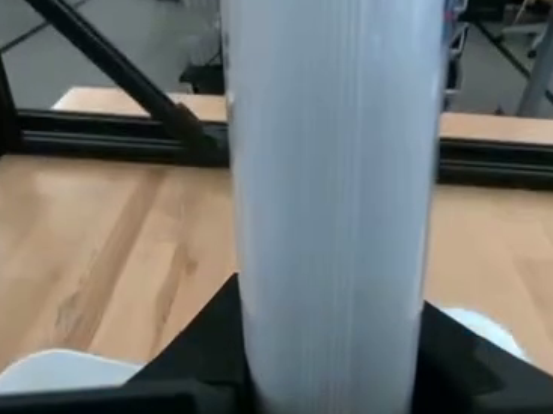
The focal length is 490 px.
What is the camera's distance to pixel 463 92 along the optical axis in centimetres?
287.3

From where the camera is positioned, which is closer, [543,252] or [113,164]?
[543,252]

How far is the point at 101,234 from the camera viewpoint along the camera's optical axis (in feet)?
1.411

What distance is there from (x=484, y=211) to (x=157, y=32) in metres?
3.176

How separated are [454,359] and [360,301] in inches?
0.79

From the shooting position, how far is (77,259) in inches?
15.80

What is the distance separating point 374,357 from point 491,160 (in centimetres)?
54.1

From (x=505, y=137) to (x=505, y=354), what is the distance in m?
0.600

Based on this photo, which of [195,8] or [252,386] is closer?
[252,386]

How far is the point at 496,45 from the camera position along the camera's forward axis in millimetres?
3340

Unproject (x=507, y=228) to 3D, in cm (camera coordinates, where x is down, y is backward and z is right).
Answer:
(2.0, -46.7, 22.1)

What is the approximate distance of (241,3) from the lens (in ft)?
0.175

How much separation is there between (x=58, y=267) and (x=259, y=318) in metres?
0.377

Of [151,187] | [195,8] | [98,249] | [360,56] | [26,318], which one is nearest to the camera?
[360,56]

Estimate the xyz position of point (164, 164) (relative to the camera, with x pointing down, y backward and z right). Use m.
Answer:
(-0.045, -0.528, -0.121)

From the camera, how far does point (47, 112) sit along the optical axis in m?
0.568

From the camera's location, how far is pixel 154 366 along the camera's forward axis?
6.5cm

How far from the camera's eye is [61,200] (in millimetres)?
467

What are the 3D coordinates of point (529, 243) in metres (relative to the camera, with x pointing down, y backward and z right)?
(0.034, -0.448, 0.233)

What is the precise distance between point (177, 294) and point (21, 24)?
371.1cm

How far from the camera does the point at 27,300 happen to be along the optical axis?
36.3cm

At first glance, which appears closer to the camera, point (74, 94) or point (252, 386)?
point (252, 386)

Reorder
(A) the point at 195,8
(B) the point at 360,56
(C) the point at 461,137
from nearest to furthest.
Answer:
(B) the point at 360,56
(C) the point at 461,137
(A) the point at 195,8
